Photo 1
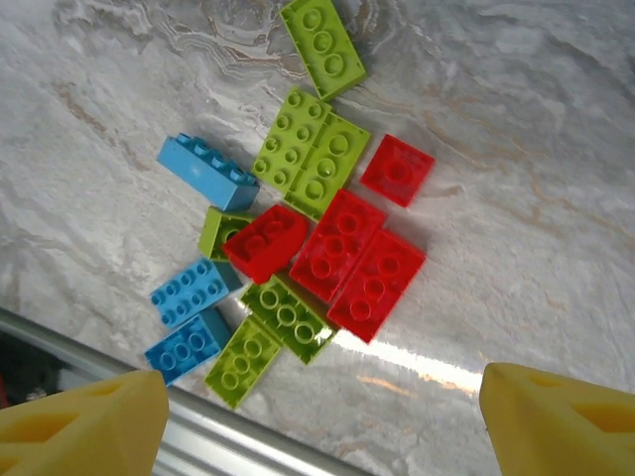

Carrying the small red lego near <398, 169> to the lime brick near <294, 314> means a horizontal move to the left in the frame.
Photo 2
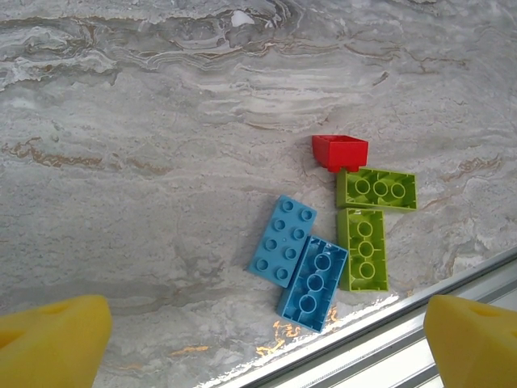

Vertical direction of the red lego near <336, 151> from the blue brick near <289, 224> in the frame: up
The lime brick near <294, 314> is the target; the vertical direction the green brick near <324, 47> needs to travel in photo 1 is down.
